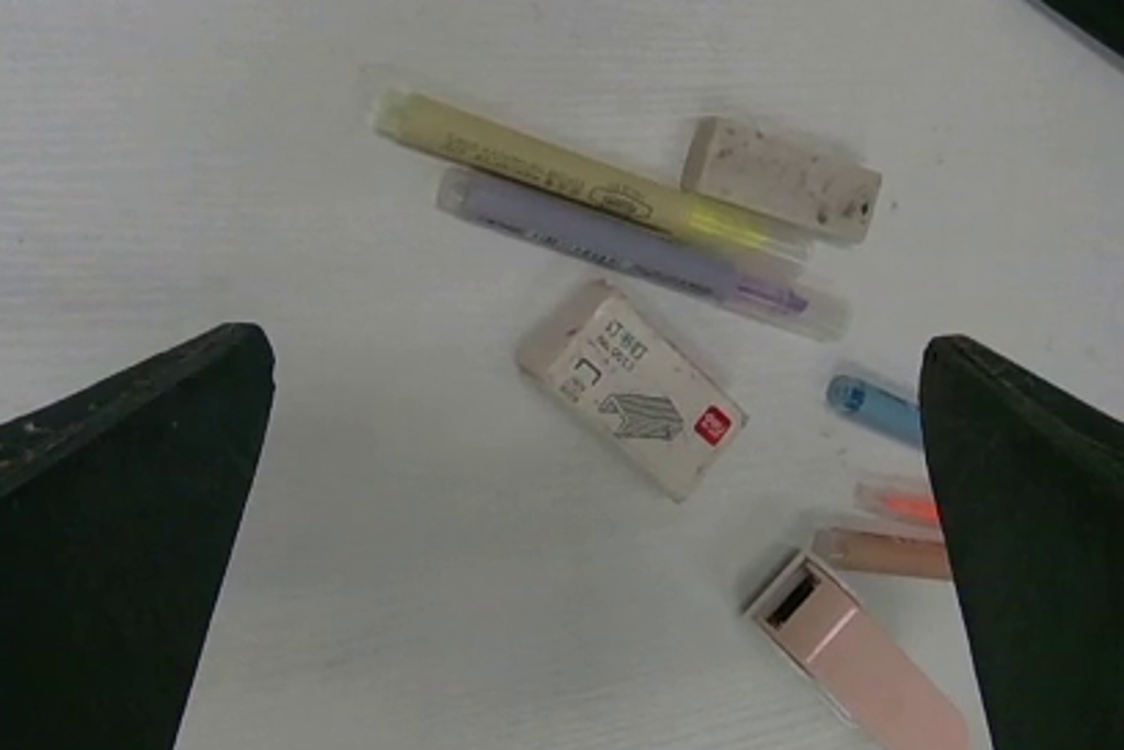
In photo terms, if a rope tied to the labelled eraser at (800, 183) is pulled rightwards, does the labelled eraser move toward the centre or away from the centre?
away from the centre
Would the labelled eraser be in the half of this photo touching the neighbouring image if the neighbour went on the left?
no
